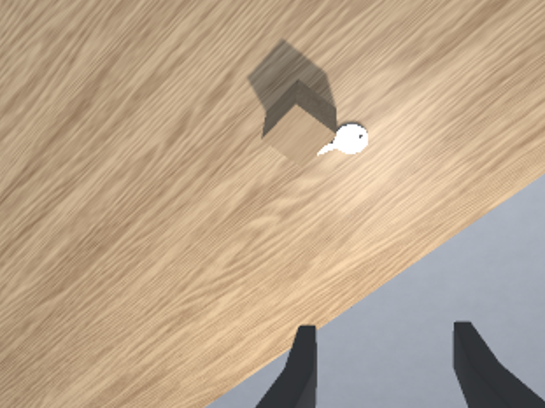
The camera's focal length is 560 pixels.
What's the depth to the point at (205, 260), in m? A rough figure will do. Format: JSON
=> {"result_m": 0.56}
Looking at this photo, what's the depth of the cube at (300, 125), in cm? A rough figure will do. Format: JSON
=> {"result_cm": 41}
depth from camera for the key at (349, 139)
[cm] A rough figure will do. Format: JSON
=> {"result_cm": 45}
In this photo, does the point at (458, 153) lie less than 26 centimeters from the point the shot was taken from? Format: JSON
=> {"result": false}
